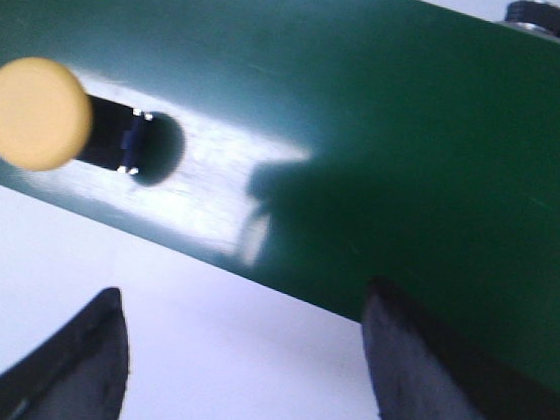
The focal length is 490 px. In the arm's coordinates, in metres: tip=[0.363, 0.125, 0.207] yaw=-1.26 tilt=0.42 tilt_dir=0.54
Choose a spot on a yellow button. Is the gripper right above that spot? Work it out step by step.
Yellow button: pixel (35, 106)
Where the gripper would land: (276, 266)
Offset right in the picture ~ -0.071 m
Offset up in the picture ~ 0.062 m
Picture right, in the arm's axes = (cos(yaw), sin(yaw)) = (cos(-1.26), sin(-1.26)) = (0.306, -0.952)
Picture up, in the arm's axes = (-sin(yaw), cos(yaw)) = (0.952, 0.306)
Move = offset right * picture right + offset up * picture up = -0.071 * (0.306, -0.952) + 0.062 * (0.952, 0.306) = (0.037, 0.087) m
New position = tip + move = (0.363, 0.125) + (0.037, 0.087) = (0.400, 0.212) m
Distance to move = sqrt(0.037**2 + 0.087**2) = 0.095 m
Lined up (within 0.02 m)? 0.095 >= 0.02, so no
